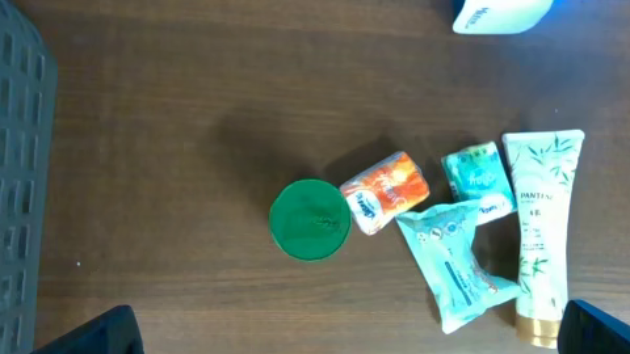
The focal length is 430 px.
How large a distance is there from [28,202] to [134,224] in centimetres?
8.5

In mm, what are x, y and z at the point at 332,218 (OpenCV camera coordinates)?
(15, 33, 342)

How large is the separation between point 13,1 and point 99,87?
0.361ft

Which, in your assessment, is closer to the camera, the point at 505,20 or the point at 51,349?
the point at 51,349

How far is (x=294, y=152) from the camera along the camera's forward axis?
0.428 meters

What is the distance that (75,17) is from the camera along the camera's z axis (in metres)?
0.425

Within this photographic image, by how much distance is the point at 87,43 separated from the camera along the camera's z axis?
42.4 centimetres

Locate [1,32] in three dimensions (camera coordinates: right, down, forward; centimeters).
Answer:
(-22.1, -10.3, 32.1)

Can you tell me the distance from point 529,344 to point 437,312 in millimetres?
108

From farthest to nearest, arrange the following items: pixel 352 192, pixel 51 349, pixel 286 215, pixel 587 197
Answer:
pixel 587 197 → pixel 352 192 → pixel 286 215 → pixel 51 349

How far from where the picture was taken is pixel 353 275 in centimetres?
42.5

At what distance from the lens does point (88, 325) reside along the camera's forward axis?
0.287ft

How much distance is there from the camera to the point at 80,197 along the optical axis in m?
0.418

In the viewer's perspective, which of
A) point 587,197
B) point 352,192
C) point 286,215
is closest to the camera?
point 286,215

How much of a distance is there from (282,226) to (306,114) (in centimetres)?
13.6

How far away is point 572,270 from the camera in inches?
17.13

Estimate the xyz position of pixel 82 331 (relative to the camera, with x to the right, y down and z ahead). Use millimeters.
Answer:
(-44, 29, 85)

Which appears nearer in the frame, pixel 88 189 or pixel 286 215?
pixel 286 215

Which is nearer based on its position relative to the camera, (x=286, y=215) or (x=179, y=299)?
(x=286, y=215)

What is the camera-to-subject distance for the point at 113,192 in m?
0.419

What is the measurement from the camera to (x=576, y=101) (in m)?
0.443

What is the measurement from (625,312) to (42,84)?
622 millimetres

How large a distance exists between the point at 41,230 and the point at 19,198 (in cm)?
5.7
